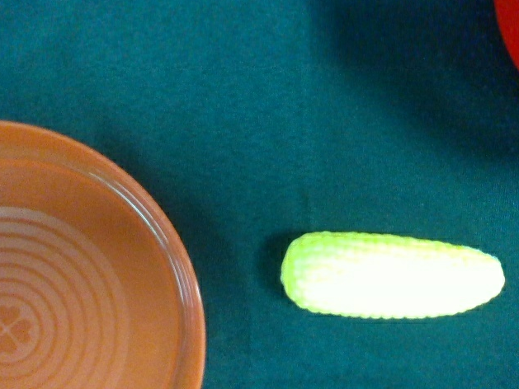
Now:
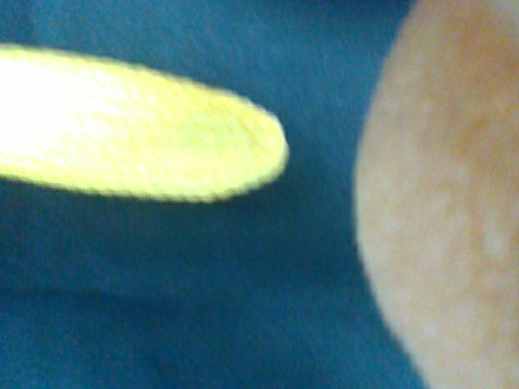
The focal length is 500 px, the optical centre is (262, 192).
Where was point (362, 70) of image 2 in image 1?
out of view
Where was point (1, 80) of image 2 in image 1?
[329, 257]
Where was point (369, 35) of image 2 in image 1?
out of view
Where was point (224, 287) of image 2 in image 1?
[456, 367]
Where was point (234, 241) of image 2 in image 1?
[460, 335]
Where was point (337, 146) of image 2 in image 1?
out of view
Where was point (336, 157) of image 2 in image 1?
out of view
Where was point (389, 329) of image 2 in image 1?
out of view
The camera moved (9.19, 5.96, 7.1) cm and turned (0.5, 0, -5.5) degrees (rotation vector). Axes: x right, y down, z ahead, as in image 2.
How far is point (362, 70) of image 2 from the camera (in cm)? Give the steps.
Match in image 1: out of view, so can't triangulate
Depth by eye ≈ 15.6 cm
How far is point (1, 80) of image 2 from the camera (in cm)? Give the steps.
Match in image 1: (329, 257)
Lens distortion: small
With the camera's turn undone = (329, 257) rotated by (-0.5, 0, 5.5) degrees = (322, 268)
Shift in x = 322 - 1 = 321 px
Pixels from centre = 322 - 262 = 60 px
Depth = (focal length · move right - pixels from centre · move ahead) / shift = (500 · 9.19 - 60 · 7.1) / 321 = (4595 - 426) / 321 = 4169 / 321 = 13.0 cm
